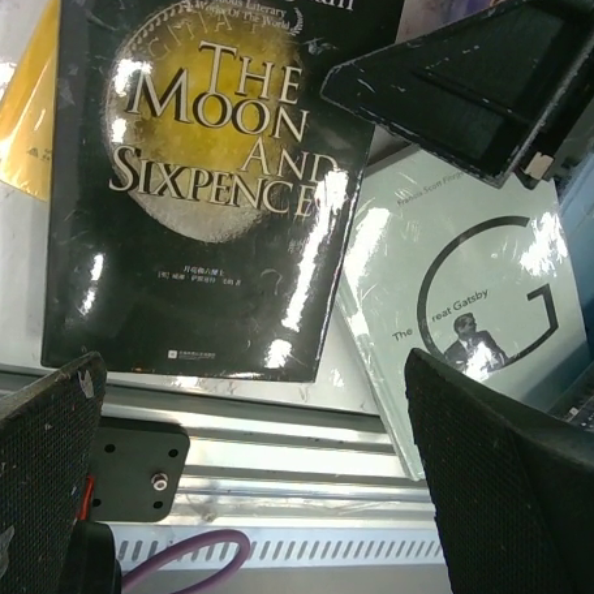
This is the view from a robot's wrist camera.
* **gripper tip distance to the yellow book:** 0.169 m
